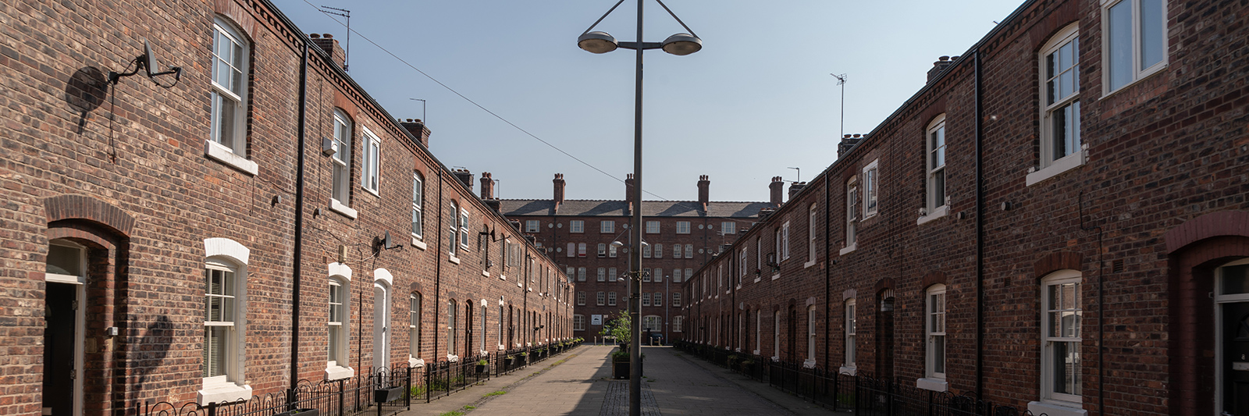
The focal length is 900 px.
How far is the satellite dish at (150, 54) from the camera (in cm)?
870.3
